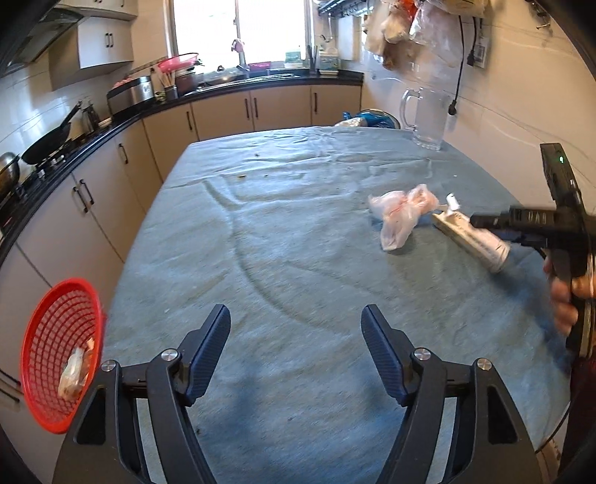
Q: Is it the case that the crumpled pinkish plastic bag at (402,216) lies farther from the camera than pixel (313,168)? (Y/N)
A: N.
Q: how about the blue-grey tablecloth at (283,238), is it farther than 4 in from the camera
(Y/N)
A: Y.
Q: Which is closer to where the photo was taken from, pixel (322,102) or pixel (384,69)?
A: Pixel (384,69).
